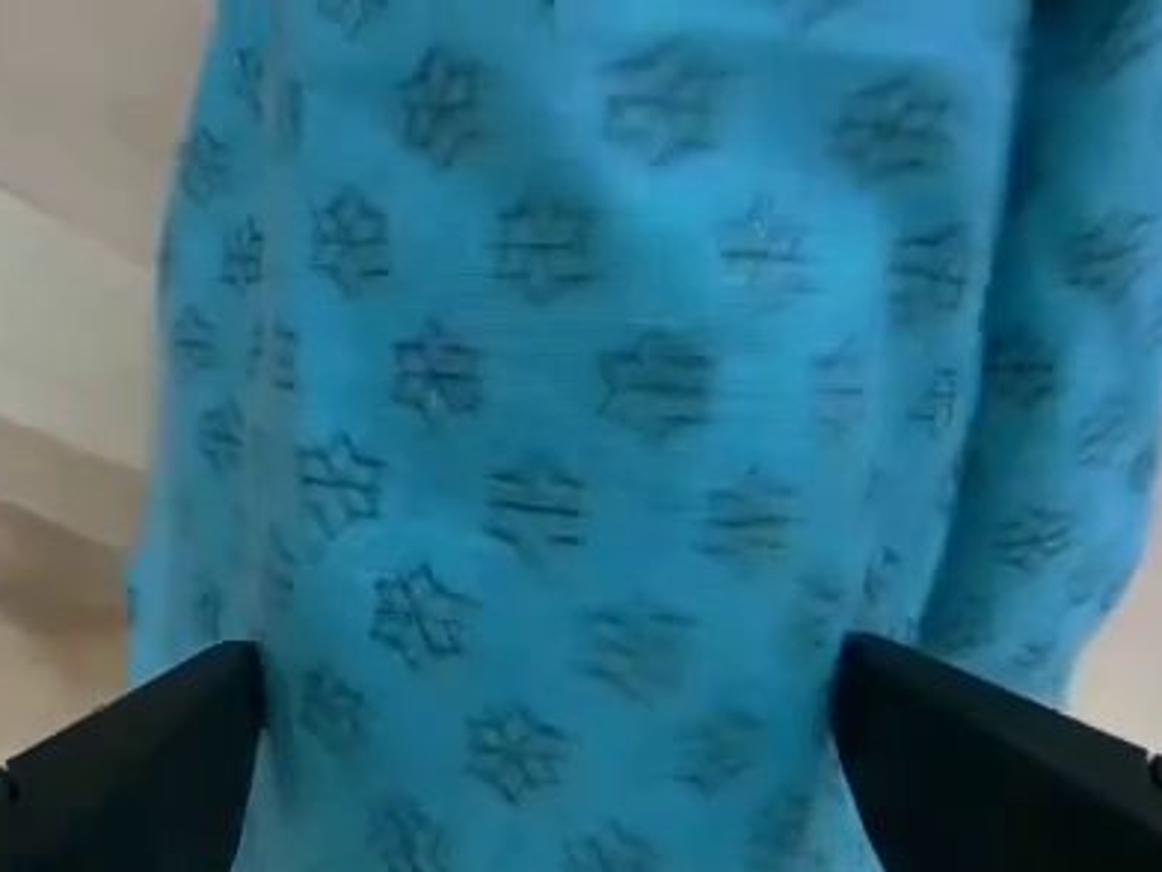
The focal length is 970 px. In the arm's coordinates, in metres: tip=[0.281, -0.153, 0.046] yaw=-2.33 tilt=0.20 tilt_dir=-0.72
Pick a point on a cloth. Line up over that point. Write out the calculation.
Cloth: at (632, 508)
Spot straight below the gripper: (575, 693)
Error right in the picture ~ 0.003 m
Error up in the picture ~ 0.023 m
Picture right, in the arm's axes = (cos(yaw), sin(yaw)) = (cos(-2.33), sin(-2.33)) = (-0.688, -0.725)
Picture up, in the arm's axes = (-sin(yaw), cos(yaw)) = (0.725, -0.688)
Move = error right * picture right + error up * picture up = 0.003 * (-0.688, -0.725) + 0.023 * (0.725, -0.688) = (0.015, -0.018) m
Goal = tip + move = (0.281, -0.153) + (0.015, -0.018) = (0.296, -0.171) m
Distance to move = sqrt(0.015**2 + (-0.018)**2) = 0.023 m
Lined up before moving (within 0.02 m)? 0.023 >= 0.02, so no
